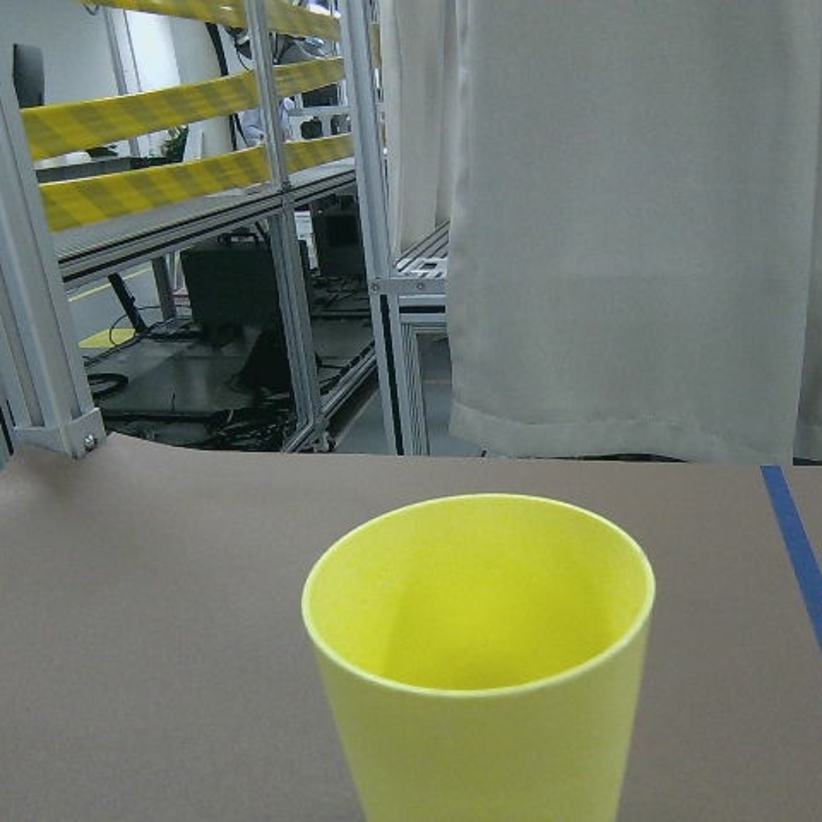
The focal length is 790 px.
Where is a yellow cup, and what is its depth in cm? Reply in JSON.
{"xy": [478, 624], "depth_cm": 21.8}
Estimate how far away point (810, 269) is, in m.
0.84
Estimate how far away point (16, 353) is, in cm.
44.1
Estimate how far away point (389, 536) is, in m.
0.20
